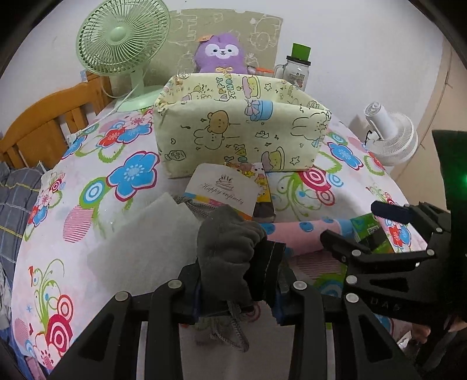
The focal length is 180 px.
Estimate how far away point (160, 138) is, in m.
0.162
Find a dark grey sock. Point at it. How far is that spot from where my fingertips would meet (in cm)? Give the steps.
Where the fingertips would meet: at (234, 251), depth ~ 13.1 cm
Dark grey sock: at (227, 239), depth ~ 9.1 cm
Ahead = object depth - fingertip depth = 9.1 - 13.1 = -4.0 cm
Right of the fingertips ~ -0.4 cm
Down from the fingertips ~ -1.7 cm
Straight-line distance = sqrt(ahead**2 + right**2 + down**2) = sqrt((-4.0)**2 + (-0.4)**2 + (-1.7)**2) = 4.4 cm
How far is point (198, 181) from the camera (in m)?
0.159
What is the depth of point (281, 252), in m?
0.095
